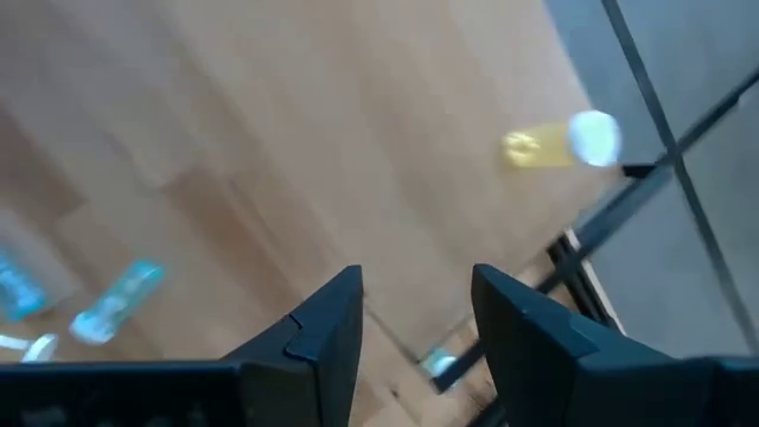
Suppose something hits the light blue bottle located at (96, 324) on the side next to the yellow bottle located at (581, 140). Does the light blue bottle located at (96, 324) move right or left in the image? left
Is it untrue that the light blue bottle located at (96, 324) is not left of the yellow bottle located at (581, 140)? yes
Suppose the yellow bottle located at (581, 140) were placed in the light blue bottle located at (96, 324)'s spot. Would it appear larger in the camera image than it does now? no
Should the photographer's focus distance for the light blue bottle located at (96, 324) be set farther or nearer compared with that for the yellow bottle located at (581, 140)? farther
